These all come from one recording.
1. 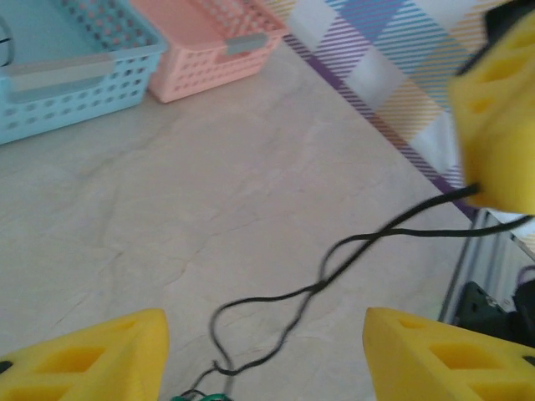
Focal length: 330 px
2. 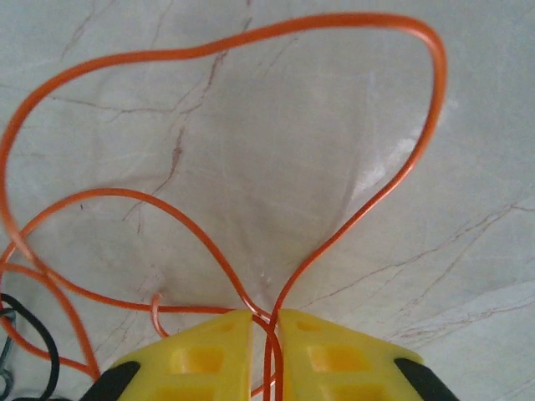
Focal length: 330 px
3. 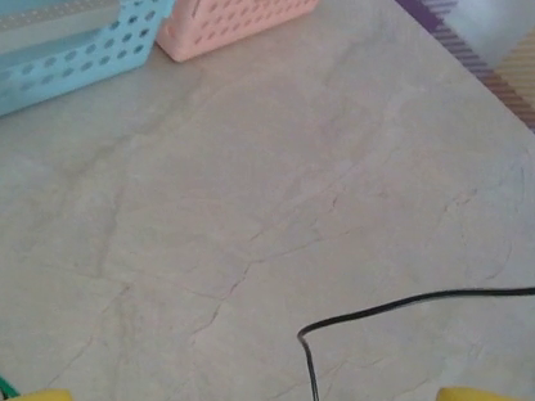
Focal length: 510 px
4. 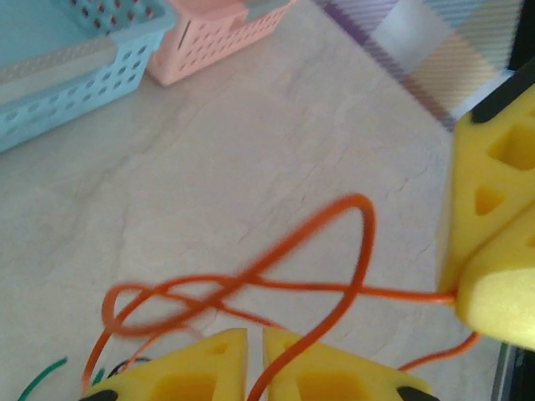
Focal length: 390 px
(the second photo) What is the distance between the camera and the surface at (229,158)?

7.9 centimeters

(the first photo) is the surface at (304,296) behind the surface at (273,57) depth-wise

nope

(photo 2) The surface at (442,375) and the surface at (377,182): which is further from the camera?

the surface at (442,375)

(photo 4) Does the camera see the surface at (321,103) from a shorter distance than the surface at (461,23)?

yep

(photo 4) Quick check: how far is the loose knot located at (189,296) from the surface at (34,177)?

13.3 centimeters

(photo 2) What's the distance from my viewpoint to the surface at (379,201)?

8.5 centimeters

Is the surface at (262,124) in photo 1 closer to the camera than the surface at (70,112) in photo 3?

nope

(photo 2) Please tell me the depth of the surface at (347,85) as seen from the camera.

7.3 centimeters

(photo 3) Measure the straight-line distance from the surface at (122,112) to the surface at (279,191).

12.4 centimeters

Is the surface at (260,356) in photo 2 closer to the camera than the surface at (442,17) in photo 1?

yep

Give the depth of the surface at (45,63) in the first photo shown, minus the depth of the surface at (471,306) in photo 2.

13.5 centimeters

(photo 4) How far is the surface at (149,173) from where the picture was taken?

29.9 centimeters

